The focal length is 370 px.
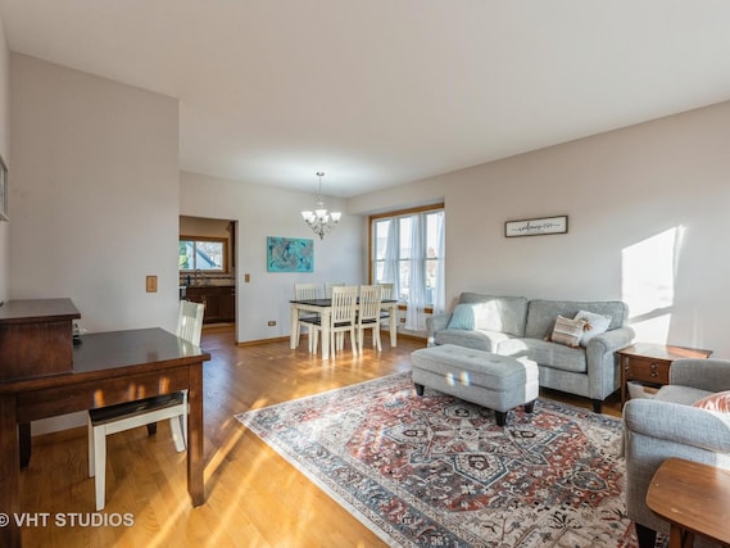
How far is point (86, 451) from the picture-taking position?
2.39m

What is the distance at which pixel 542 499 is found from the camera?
1881mm

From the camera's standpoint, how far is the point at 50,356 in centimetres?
149

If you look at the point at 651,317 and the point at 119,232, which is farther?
the point at 651,317

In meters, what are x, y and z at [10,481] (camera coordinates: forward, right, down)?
(1.43, -1.38, 0.81)

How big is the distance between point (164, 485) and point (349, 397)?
166 cm

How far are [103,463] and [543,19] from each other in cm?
329

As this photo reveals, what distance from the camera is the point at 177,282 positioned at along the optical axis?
9.95ft

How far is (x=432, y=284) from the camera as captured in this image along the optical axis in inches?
238

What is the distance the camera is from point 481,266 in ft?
16.1

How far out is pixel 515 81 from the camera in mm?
2738

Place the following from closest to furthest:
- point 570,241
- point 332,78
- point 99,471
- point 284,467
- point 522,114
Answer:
point 99,471 < point 284,467 < point 332,78 < point 522,114 < point 570,241

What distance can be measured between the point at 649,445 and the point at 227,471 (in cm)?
208

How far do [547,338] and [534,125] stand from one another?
2.11 meters

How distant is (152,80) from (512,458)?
361 cm

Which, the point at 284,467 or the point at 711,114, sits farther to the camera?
the point at 711,114

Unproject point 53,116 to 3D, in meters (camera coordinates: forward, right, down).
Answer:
(2.50, -2.12, -1.08)

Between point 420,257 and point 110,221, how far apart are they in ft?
14.7

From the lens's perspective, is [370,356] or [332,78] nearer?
[332,78]

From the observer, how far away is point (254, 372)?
13.7 ft

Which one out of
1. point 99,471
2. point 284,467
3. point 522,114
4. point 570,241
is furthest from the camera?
point 570,241

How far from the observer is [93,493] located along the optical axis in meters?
1.94

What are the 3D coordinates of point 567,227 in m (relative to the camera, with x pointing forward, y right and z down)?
(4.07, 2.22, -0.51)
